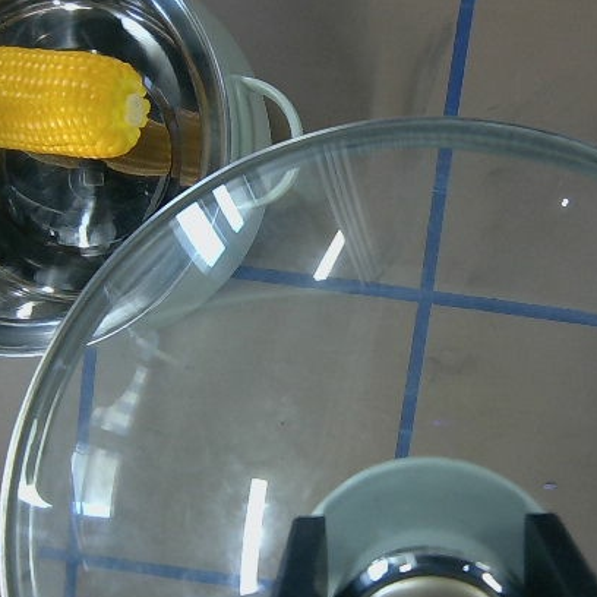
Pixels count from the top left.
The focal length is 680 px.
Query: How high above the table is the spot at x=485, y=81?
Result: Its height is 0.0 centimeters.
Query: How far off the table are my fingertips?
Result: The drop is 34.1 centimeters.
